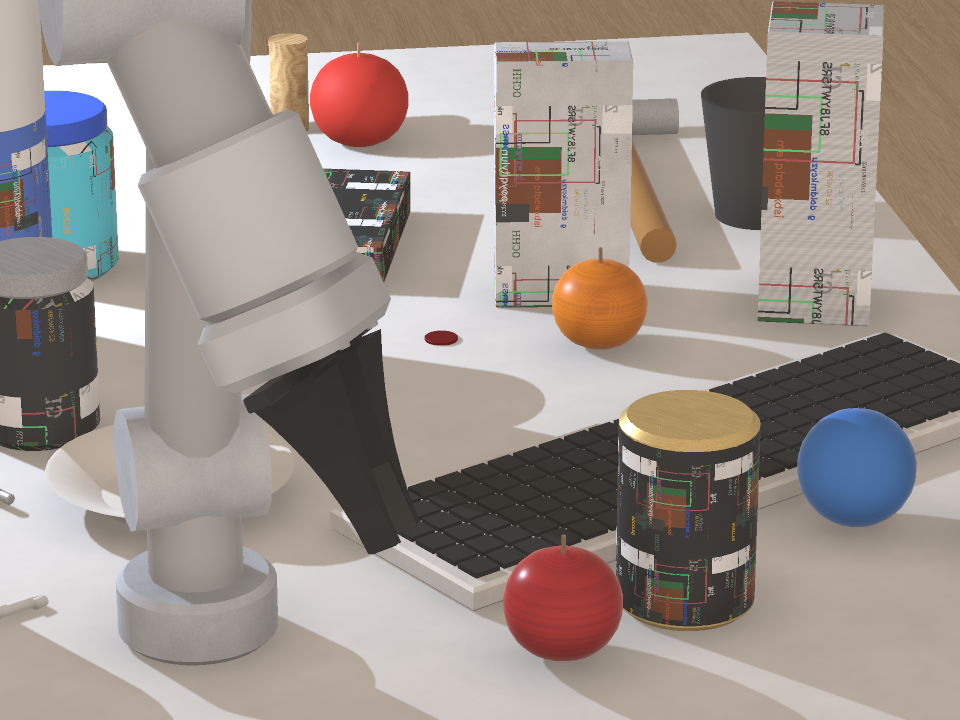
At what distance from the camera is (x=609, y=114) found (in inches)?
82.16

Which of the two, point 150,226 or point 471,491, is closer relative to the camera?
point 150,226

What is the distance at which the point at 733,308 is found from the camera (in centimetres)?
213.6

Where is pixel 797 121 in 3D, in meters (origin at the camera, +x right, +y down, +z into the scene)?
(0.201, -0.151, 2.059)

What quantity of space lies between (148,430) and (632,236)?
68.8cm

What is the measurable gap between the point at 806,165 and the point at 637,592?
0.454 meters

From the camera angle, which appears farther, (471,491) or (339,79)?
(339,79)

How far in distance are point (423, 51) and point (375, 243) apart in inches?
21.01

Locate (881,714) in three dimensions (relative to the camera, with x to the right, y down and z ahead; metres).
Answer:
(0.201, 0.177, 1.626)

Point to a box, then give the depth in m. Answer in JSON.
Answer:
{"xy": [820, 162], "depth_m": 2.067}

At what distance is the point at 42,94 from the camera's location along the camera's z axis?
79.20 inches

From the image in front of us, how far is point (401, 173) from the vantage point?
7.518 feet

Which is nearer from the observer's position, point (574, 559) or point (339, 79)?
point (574, 559)

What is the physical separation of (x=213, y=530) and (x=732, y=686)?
27.7 centimetres

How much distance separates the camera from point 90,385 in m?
1.926

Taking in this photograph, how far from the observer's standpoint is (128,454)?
1.649 meters

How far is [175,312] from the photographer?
1592mm

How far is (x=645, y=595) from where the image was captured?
1705mm

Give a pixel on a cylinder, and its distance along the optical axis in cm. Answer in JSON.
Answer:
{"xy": [289, 75], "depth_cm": 244.8}
